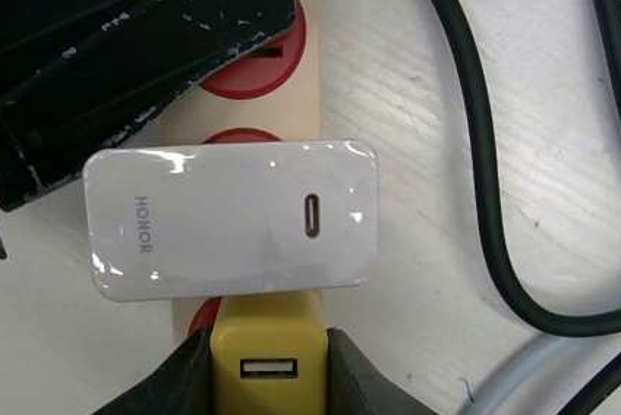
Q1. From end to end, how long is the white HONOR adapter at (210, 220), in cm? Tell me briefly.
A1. I make the white HONOR adapter at (210, 220) about 5.5 centimeters.

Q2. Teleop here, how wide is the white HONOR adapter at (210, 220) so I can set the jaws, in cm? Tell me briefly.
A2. I'd estimate 2.9 centimeters.

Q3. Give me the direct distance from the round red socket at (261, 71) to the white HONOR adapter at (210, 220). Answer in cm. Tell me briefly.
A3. It's about 5.9 centimeters.

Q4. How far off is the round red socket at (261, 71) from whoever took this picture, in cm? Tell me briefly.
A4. Roughly 15.1 centimeters.

